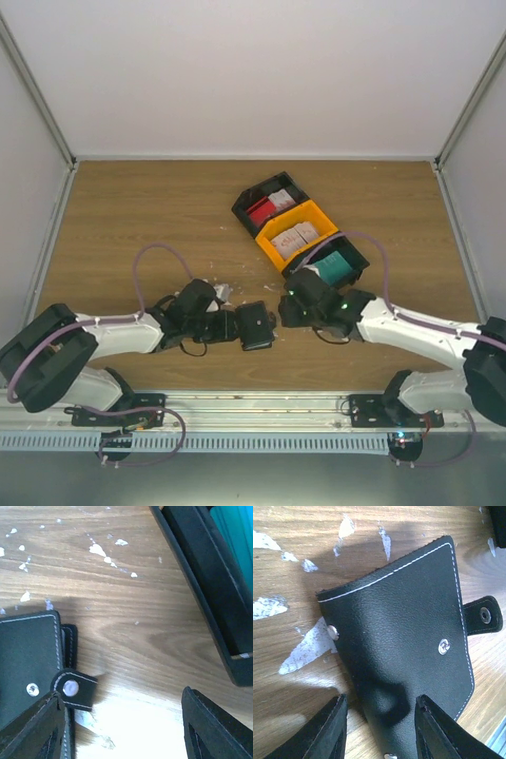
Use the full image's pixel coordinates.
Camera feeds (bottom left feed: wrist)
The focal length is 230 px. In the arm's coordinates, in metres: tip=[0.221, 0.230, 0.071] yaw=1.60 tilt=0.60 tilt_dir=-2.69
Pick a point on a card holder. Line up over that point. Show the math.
Card holder: at (20, 659)
Where the gripper would land: (147, 680)
Gap right in the picture ≈ -0.085 m
Gap up in the picture ≈ 0.014 m
Picture right, in the arm's axes = (cos(yaw), sin(yaw)) = (cos(1.60), sin(1.60)) = (-0.029, 1.000)
Picture up, in the arm's axes = (-sin(yaw), cos(yaw)) = (-1.000, -0.029)
Move = gap right × picture right + gap up × picture up = -0.085 × (-0.029, 1.000) + 0.014 × (-1.000, -0.029) = (-0.012, -0.085) m
New position = tip + move = (0.221, 0.230) + (-0.012, -0.085) = (0.209, 0.145) m
Distance to move = √((-0.012)² + (-0.085)²) = 0.086 m
Lined up before the move (within 0.02 m)? 0.086 ≥ 0.02, so no
